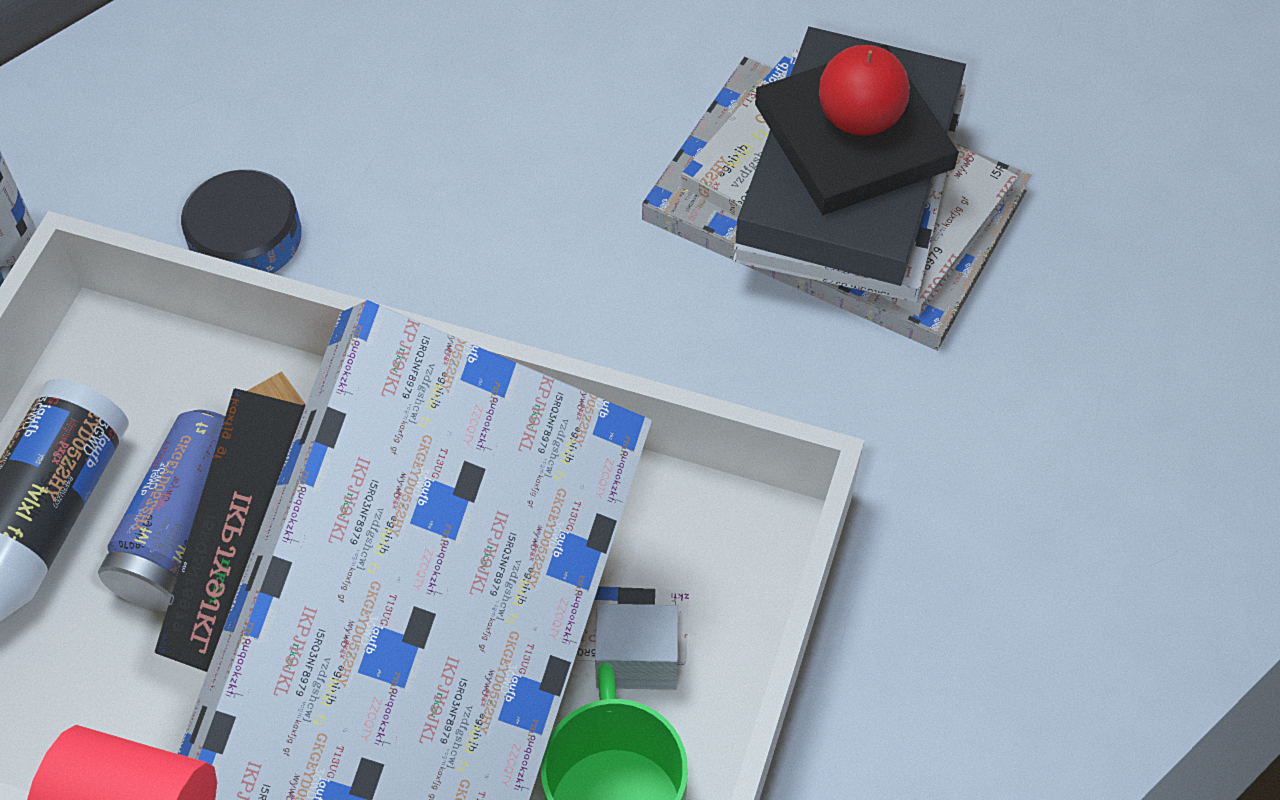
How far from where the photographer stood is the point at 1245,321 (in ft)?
4.350

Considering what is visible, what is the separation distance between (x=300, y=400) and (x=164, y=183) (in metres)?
0.258

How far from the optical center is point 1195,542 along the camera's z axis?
1.230 metres

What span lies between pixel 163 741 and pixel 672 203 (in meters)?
0.534

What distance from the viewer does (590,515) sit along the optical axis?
1048 mm

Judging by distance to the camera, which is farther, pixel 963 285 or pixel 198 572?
pixel 963 285

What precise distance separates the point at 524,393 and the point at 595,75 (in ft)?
1.602

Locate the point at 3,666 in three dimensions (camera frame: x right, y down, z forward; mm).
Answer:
(-416, 174, 1178)

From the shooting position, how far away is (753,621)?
1.196m

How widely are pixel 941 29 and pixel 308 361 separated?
0.587 meters

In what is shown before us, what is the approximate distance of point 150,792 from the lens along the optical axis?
0.703 m

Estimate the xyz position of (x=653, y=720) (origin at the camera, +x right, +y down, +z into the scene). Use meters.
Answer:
(0.008, 0.193, 1.082)

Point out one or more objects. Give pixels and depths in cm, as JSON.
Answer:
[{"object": "mug", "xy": [614, 752], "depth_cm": 114.3}, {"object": "jar", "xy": [162, 514], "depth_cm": 116.9}]

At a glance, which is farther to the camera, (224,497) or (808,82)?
(808,82)

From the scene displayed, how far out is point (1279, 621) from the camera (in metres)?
1.200

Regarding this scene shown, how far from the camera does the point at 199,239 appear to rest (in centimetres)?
132.0

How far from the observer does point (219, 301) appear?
4.220 ft

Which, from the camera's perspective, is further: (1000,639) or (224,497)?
(1000,639)
